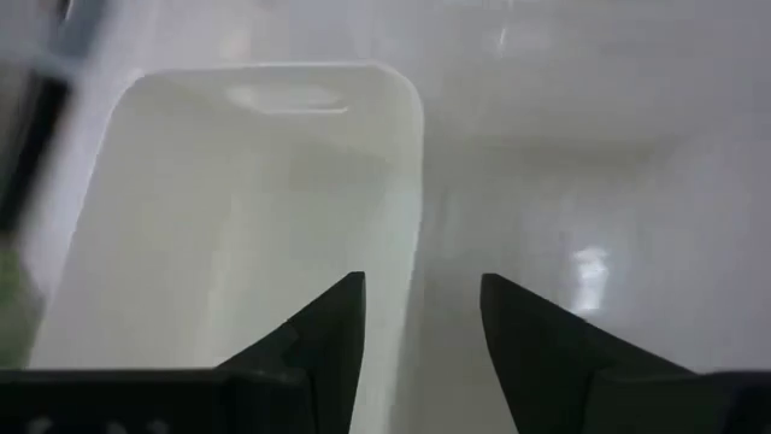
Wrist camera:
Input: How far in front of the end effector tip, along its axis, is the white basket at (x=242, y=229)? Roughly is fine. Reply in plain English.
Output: Roughly 12 centimeters.
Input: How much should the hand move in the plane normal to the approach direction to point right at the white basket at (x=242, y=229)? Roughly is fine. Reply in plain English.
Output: It's 10 centimeters to the left and 3 centimeters down in the gripper's frame.
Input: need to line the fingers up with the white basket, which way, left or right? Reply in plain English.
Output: Left, I think.
